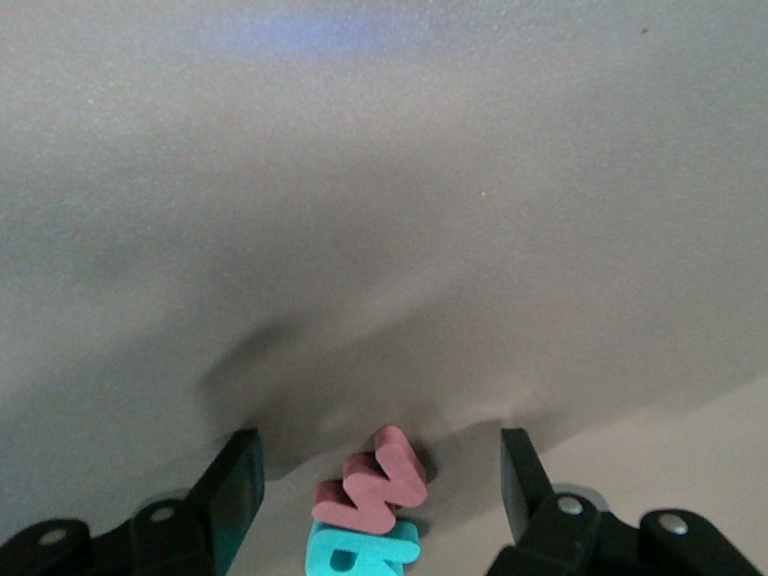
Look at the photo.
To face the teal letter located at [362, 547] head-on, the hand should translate 0.6 centimetres left and 2.9 centimetres down.
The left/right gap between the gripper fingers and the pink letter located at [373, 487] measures 0.2 centimetres left.
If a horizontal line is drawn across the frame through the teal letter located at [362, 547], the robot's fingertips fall above it.
